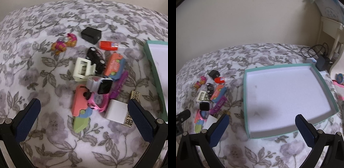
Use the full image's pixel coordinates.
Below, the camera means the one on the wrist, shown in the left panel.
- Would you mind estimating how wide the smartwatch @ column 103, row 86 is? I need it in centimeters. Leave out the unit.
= 3.3
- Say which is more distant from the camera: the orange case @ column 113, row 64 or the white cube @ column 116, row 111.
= orange case
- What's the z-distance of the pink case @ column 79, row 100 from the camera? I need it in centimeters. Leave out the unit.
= 20.6
